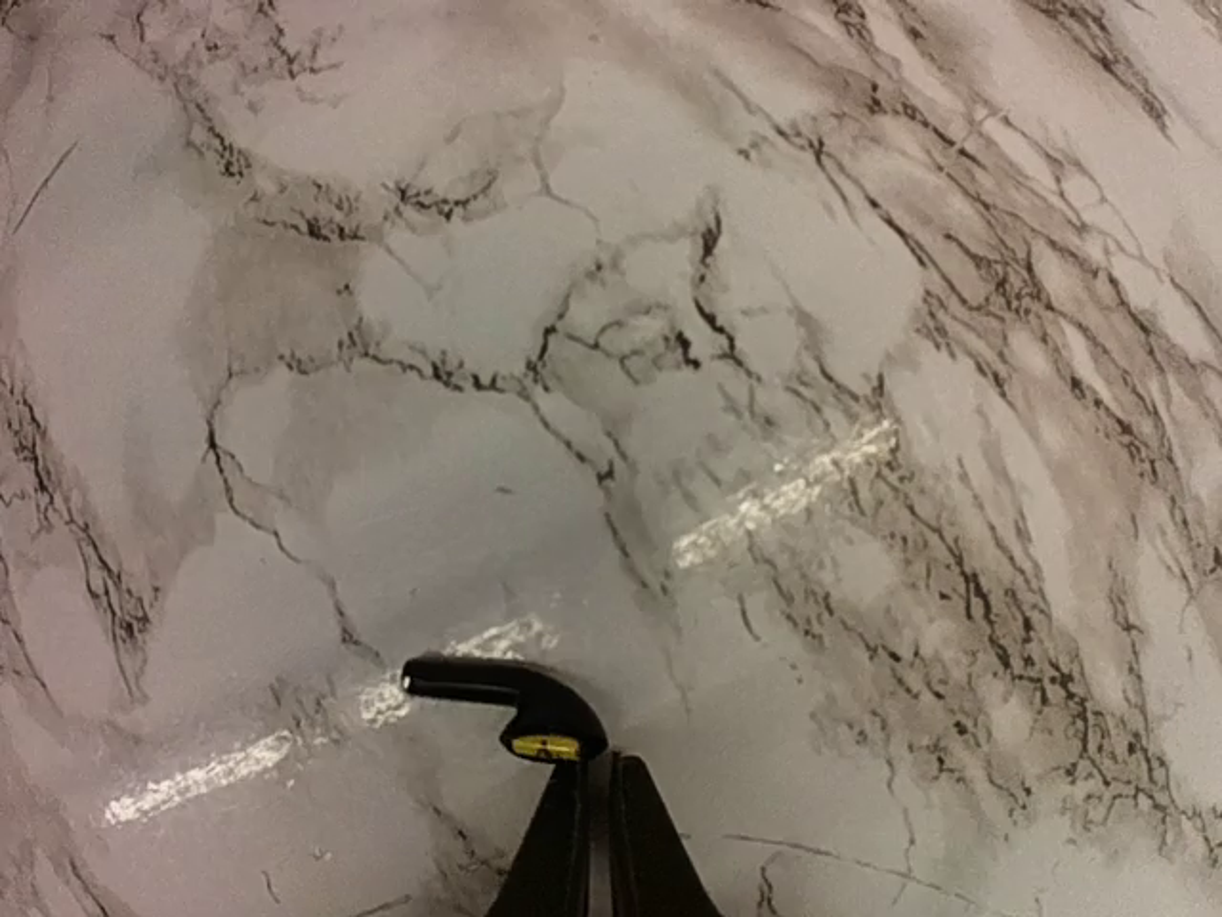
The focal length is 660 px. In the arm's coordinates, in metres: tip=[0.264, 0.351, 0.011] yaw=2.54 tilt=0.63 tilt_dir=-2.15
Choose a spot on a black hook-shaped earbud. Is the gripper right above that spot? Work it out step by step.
Black hook-shaped earbud: at (501, 696)
Spot straight below the gripper: (601, 784)
Gap right in the image ≈ -0.015 m
Gap up in the image ≈ 0.015 m
Image right, in the arm's axes = (cos(yaw), sin(yaw)) = (cos(2.54), sin(2.54)) = (-0.824, 0.566)
Image up, in the arm's axes = (-sin(yaw), cos(yaw)) = (-0.566, -0.824)
Move = gap right × image right + gap up × image up = -0.015 × (-0.824, 0.566) + 0.015 × (-0.566, -0.824) = (0.004, -0.021) m
New position = tip + move = (0.264, 0.351) + (0.004, -0.021) = (0.268, 0.330) m
Distance to move = √(0.004² + (-0.021)²) = 0.021 m
Lined up (within 0.02 m)? 0.021 ≥ 0.02, so no
